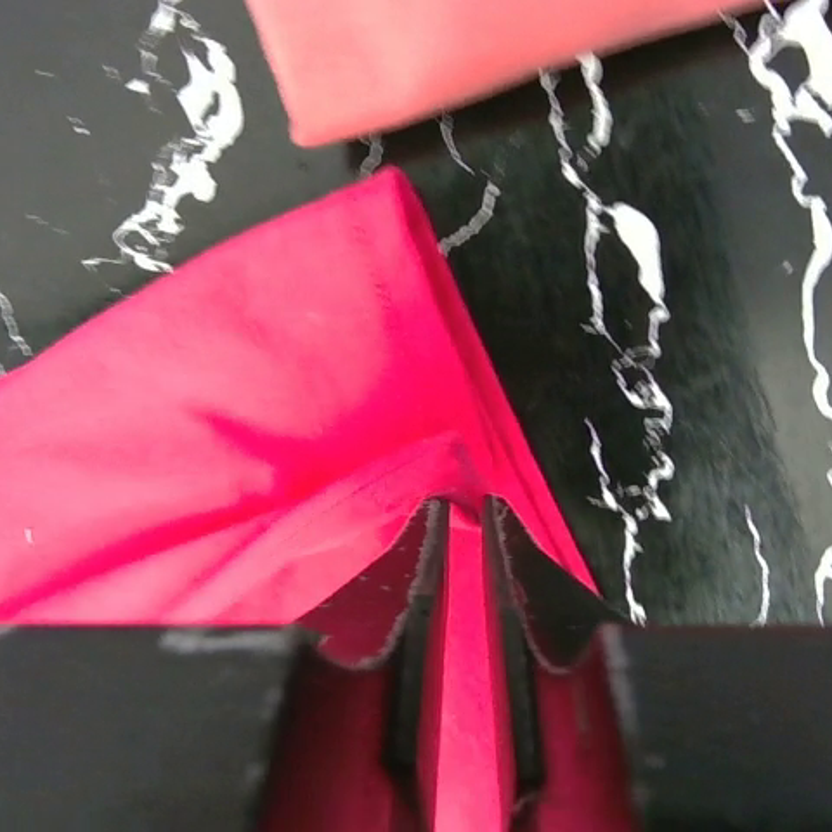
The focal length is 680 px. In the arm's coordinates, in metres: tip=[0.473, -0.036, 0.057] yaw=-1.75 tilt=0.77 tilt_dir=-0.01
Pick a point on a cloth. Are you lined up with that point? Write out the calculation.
Cloth: at (357, 65)
Spot straight below the gripper: (483, 484)
Gap right in the image ≈ -0.025 m
Gap up in the image ≈ 0.100 m
Image right, in the arm's axes = (cos(yaw), sin(yaw)) = (cos(-1.75), sin(-1.75)) = (-0.178, -0.984)
Image up, in the arm's axes = (-sin(yaw), cos(yaw)) = (0.984, -0.178)
Move = gap right × image right + gap up × image up = -0.025 × (-0.178, -0.984) + 0.100 × (0.984, -0.178) = (0.103, 0.007) m
Target = tip + move = (0.473, -0.036) + (0.103, 0.007) = (0.576, -0.029) m
Distance to move = √(0.103² + 0.007²) = 0.103 m
Lined up (within 0.02 m)? 0.103 ≥ 0.02, so no
